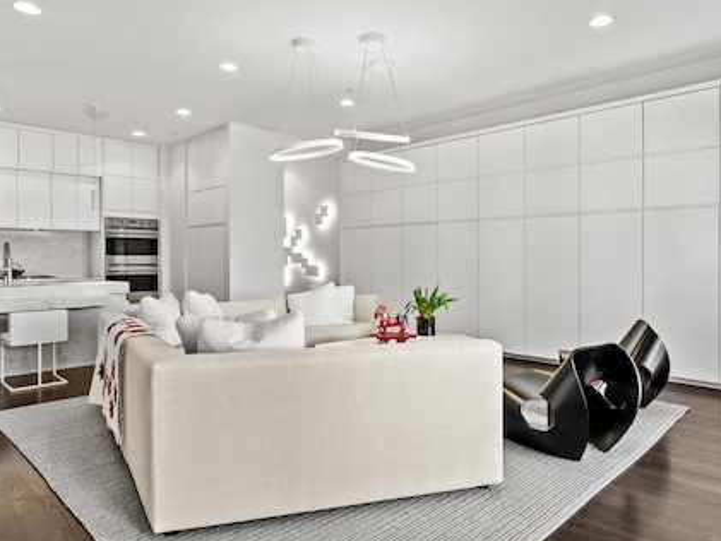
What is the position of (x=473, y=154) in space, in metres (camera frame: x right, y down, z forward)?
(1.31, -1.33, 6.05)

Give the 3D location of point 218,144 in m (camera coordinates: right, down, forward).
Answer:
(-1.76, -1.58, 6.83)

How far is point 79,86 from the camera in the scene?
530 centimetres

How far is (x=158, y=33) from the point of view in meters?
4.01

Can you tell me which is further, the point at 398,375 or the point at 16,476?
the point at 16,476

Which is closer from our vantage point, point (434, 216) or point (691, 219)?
point (691, 219)

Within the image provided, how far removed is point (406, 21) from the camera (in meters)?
3.72

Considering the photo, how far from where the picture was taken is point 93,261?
302 inches

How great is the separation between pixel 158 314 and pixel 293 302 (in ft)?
5.54

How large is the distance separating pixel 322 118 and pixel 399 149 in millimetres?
1117

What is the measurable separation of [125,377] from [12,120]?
5.56m

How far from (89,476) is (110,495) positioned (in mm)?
310

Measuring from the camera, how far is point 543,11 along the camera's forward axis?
352 cm

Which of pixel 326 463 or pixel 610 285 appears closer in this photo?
pixel 326 463

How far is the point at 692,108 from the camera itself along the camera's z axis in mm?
4368

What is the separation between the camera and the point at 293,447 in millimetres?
2255

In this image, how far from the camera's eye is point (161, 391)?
2.11m

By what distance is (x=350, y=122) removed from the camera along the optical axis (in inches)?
262

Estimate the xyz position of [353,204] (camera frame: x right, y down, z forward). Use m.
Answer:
(-0.08, -0.93, 7.56)

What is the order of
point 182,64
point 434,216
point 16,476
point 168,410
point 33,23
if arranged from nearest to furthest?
point 168,410 → point 16,476 → point 33,23 → point 182,64 → point 434,216

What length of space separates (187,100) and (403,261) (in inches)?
122

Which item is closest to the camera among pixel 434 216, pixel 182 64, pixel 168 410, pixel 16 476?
pixel 168 410

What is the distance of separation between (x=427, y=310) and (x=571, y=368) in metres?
1.35
